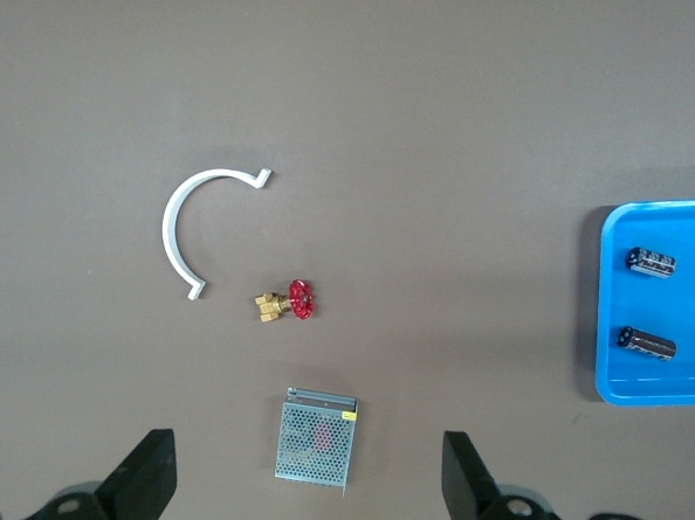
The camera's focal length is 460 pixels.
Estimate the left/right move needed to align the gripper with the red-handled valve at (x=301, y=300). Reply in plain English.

Around 4 cm left.

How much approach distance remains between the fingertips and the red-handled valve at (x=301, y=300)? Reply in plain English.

That'd be 41 cm.

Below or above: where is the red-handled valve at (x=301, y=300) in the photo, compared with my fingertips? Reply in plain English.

In the photo, the red-handled valve at (x=301, y=300) is above the fingertips.

